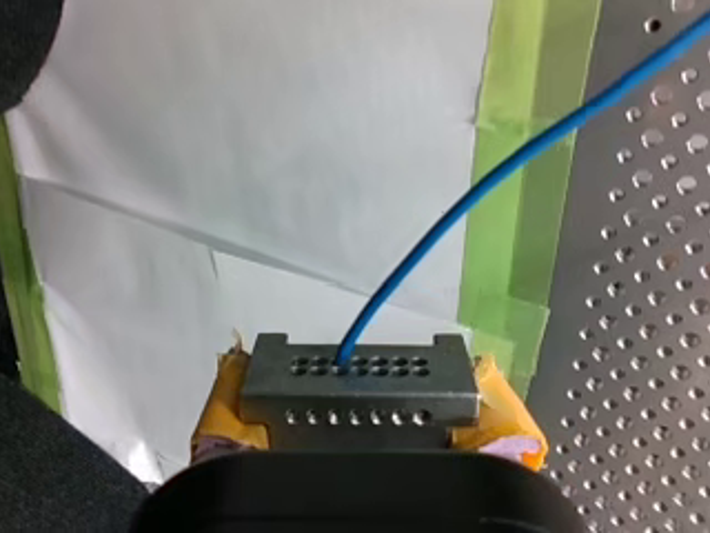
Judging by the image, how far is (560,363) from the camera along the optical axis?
1.256 feet

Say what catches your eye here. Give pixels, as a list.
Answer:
- grey connector [360, 385]
- blue cable [451, 209]

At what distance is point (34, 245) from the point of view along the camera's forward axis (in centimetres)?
55.9

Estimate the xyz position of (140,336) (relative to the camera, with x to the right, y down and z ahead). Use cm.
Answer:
(-17.6, 5.8, 54.7)

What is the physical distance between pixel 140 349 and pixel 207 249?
5.34 inches

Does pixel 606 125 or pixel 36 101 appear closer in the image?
pixel 606 125

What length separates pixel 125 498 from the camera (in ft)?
2.041

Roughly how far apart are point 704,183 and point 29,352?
56.8 centimetres

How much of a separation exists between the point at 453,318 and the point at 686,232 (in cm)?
13.5

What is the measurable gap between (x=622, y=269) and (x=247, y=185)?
23.5cm

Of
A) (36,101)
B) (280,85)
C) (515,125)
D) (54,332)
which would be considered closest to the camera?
(515,125)

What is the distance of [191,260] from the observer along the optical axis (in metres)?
0.486

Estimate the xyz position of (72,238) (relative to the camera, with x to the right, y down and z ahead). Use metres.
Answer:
(-0.227, -0.022, 0.536)

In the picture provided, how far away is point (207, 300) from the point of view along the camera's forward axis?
0.494 m

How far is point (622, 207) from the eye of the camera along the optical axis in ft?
1.109

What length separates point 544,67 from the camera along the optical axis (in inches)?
13.02

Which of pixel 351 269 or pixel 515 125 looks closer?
pixel 515 125

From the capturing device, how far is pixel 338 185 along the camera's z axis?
407 mm
